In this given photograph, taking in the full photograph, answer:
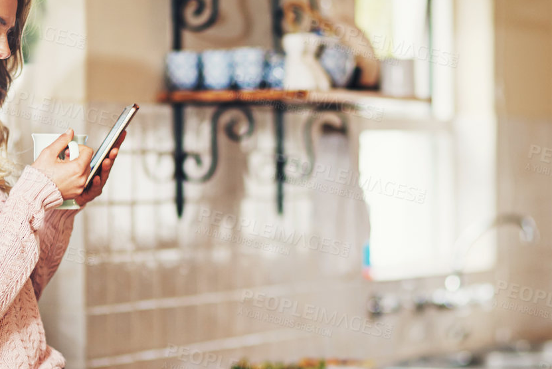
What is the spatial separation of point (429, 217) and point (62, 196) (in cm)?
251

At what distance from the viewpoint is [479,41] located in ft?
13.8

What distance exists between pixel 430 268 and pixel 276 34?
1.15 meters

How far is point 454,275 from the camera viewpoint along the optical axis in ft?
13.0

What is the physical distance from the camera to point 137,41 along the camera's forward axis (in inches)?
115

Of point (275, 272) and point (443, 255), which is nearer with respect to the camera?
point (275, 272)

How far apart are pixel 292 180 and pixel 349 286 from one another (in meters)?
0.39

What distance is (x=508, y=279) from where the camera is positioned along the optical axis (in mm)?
4298

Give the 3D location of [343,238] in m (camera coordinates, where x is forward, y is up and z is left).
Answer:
(3.55, -0.15, -0.19)

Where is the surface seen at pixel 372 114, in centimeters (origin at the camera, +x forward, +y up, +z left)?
(369, 21, -29)

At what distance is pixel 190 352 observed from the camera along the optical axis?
3058 millimetres

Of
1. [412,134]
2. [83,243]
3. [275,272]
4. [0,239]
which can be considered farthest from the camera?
[412,134]

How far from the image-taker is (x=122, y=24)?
2880 mm

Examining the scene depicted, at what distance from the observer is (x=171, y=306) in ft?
9.89

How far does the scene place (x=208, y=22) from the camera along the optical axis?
122 inches

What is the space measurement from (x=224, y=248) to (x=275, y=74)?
489 millimetres

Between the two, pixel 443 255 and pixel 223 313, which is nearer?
pixel 223 313

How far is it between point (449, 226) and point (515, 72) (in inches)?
23.5

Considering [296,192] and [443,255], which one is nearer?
[296,192]

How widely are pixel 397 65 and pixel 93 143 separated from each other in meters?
0.88

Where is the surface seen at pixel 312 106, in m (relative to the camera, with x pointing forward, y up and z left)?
(3.20, 0.20, -0.09)

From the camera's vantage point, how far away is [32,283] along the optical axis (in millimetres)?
1935

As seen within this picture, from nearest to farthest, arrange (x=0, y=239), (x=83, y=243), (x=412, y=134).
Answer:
(x=0, y=239) < (x=83, y=243) < (x=412, y=134)
